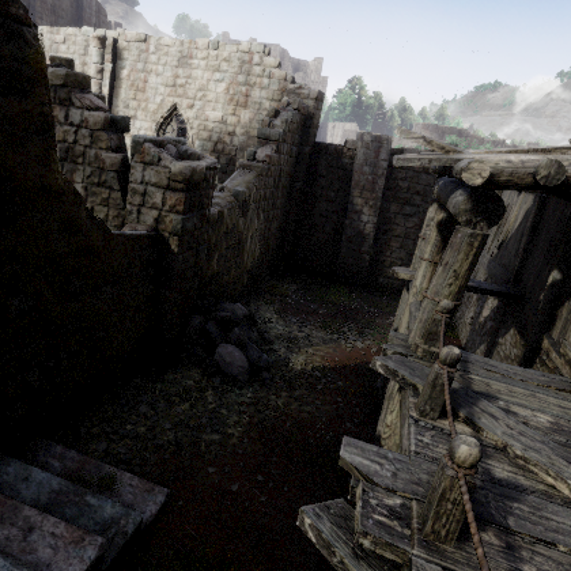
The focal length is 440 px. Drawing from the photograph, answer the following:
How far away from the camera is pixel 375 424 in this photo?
9.03 metres

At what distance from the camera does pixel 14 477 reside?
5.59 m

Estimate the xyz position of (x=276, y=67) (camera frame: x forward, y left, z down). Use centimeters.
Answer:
(1666, 38, -886)

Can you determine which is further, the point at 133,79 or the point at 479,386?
the point at 133,79

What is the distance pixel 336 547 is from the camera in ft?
11.5

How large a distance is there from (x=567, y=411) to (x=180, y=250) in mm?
6726

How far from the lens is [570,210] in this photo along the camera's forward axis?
8.21 m

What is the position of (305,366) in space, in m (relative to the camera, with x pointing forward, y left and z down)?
(10.92, -0.43, 1.88)

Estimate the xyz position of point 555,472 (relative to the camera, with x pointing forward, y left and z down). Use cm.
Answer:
(413, -229, 156)

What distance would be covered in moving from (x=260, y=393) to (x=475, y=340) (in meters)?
6.69

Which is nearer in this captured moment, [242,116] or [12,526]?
[12,526]

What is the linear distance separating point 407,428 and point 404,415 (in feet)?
0.93

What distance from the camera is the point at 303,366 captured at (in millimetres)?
10910

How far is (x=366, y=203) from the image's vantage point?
18289 millimetres

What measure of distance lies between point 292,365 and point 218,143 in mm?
11292

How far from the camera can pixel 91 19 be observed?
28715 mm

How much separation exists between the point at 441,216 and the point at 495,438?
4426 millimetres

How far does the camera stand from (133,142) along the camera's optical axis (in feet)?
27.4

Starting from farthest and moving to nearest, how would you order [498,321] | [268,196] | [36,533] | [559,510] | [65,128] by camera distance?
1. [268,196]
2. [498,321]
3. [65,128]
4. [36,533]
5. [559,510]

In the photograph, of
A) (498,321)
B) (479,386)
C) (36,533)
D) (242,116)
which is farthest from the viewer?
(242,116)

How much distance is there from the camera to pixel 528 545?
3468mm

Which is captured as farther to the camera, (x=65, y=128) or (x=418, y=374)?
(x=65, y=128)

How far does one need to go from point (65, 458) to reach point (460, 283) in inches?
239
